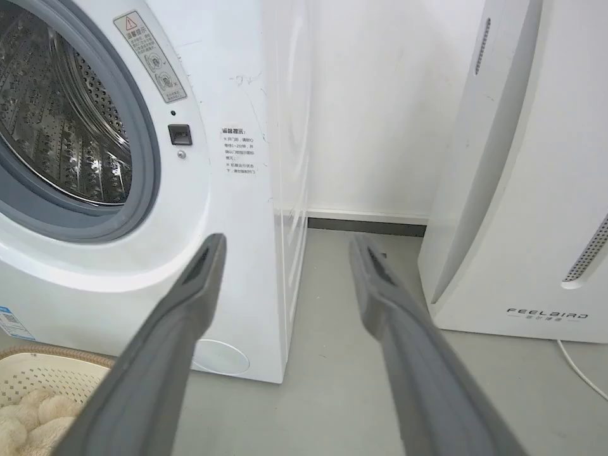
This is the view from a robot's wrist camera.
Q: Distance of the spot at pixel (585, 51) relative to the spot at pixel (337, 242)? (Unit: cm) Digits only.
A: 67.6
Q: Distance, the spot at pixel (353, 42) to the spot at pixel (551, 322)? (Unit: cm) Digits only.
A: 70.1
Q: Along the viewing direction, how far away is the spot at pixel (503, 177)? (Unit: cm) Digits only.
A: 46.4
